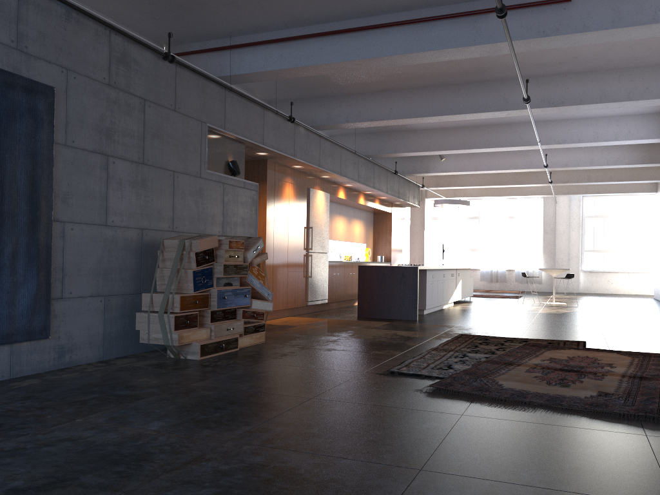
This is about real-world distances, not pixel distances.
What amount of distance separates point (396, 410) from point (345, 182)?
872cm

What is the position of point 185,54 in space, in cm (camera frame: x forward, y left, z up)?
(771, 228, 277)

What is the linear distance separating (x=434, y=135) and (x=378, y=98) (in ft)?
9.53

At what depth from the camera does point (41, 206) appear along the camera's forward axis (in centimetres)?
491

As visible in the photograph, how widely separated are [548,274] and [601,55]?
1537cm

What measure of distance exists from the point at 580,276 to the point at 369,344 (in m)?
17.3

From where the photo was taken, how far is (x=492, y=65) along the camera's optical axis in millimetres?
8464

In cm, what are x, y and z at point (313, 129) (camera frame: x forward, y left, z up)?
(984, 70, 224)

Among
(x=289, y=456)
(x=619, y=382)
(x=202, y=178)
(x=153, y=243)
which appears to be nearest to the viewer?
(x=289, y=456)

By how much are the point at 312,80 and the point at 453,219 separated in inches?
600

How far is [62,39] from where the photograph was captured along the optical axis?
514 cm

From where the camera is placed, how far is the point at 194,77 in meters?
6.92

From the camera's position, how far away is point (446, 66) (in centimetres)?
853

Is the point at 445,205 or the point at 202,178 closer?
the point at 202,178

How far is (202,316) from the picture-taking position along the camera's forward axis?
20.2ft

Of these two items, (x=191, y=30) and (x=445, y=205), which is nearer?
(x=191, y=30)

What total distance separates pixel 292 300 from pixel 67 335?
5467 millimetres

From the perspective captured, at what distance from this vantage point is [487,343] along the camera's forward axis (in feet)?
23.4

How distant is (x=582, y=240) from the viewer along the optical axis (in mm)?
22204

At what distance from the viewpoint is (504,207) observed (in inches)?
910

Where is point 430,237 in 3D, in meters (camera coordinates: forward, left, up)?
(24.19, -3.24, 0.95)

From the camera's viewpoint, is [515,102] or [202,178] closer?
[202,178]

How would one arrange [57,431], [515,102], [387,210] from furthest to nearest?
[387,210], [515,102], [57,431]
